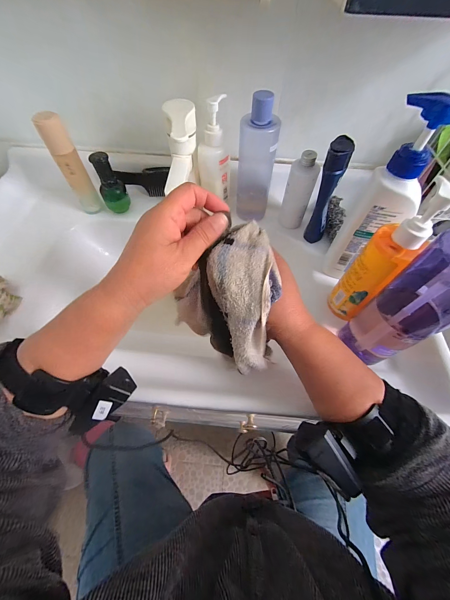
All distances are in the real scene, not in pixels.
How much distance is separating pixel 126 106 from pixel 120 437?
2.270ft

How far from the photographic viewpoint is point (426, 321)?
25.1 cm

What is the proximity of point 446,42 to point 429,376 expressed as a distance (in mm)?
472

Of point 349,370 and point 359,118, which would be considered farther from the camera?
point 359,118

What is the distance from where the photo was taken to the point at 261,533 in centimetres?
26.8

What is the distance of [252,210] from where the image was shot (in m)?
0.482

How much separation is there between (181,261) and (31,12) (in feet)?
1.608

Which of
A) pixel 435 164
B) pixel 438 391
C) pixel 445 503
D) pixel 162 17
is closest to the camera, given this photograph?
pixel 445 503

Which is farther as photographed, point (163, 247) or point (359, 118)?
point (359, 118)

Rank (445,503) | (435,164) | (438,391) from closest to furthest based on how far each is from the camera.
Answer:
(445,503) < (438,391) < (435,164)

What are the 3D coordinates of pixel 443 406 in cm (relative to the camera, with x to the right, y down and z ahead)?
(26.8, 13.0, 28.9)

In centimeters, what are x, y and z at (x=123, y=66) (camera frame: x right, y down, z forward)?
(-17.2, -39.7, 40.1)

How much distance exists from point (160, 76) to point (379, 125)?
1.295 ft

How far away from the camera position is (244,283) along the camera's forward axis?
228 mm

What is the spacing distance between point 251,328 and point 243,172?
1.055 ft

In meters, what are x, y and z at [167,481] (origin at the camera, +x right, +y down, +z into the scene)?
(-0.126, 0.400, 0.519)

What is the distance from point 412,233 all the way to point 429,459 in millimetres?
210

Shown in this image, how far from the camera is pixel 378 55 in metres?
0.365

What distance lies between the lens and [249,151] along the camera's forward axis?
1.281ft

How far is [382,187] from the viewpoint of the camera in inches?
11.04

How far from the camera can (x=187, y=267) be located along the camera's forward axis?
215 millimetres

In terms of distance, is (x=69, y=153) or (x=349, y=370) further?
(x=69, y=153)

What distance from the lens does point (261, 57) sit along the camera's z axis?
1.224ft
